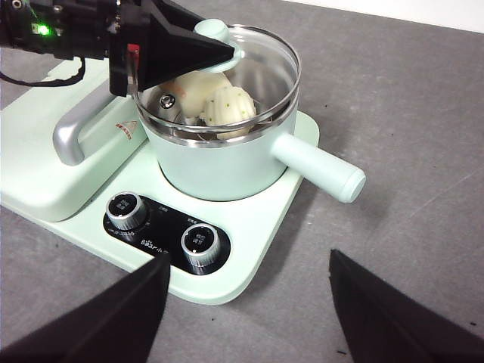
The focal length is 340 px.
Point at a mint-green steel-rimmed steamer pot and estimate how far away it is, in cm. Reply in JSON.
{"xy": [210, 168], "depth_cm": 30.7}
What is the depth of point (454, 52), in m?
0.581
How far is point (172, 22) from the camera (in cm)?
30.5
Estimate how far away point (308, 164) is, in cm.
29.3
